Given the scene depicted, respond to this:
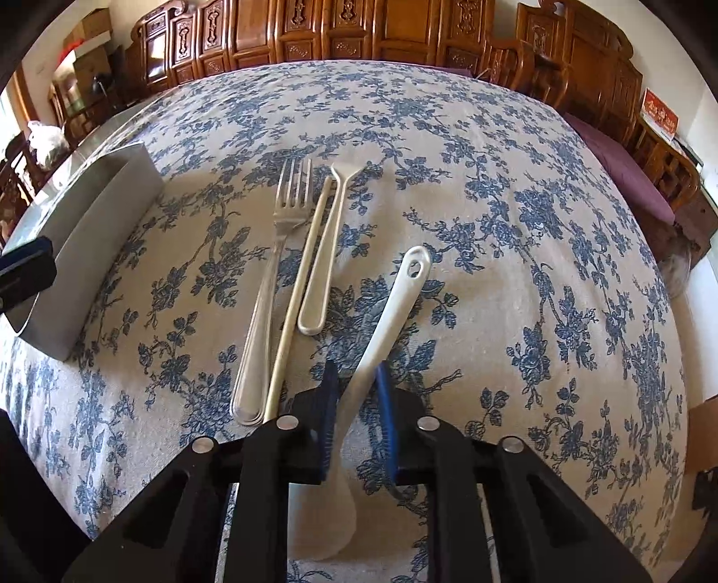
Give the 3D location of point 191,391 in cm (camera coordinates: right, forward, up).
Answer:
(-8.7, 12.1, -4.7)

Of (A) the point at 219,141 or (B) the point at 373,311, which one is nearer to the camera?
(B) the point at 373,311

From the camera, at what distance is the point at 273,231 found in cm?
17.2

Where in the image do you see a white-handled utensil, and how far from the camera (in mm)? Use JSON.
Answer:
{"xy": [325, 250], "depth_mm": 157}

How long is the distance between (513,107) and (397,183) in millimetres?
358

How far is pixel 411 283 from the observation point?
0.144 metres

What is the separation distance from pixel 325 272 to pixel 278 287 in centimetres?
2.8

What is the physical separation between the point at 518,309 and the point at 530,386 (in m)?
0.047

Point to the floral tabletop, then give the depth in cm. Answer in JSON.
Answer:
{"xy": [515, 189], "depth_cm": 20.2}

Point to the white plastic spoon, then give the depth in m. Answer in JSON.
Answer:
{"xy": [395, 304], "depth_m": 0.140}

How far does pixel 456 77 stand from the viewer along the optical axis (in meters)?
0.389

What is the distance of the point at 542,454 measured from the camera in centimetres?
10.4

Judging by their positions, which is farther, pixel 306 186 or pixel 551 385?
pixel 306 186

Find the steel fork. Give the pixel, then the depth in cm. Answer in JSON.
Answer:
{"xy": [269, 285], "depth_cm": 15.2}

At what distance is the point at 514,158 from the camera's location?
23.0 cm

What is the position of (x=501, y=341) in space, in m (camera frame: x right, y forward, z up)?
(0.078, 0.136, -0.021)

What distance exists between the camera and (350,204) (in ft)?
0.605

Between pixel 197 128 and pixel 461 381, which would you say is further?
pixel 197 128

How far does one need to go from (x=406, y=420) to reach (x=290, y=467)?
0.127ft

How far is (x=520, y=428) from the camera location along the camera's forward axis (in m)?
0.112

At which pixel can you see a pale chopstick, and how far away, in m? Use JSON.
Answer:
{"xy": [296, 296], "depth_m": 0.144}

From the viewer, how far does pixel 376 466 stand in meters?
0.107
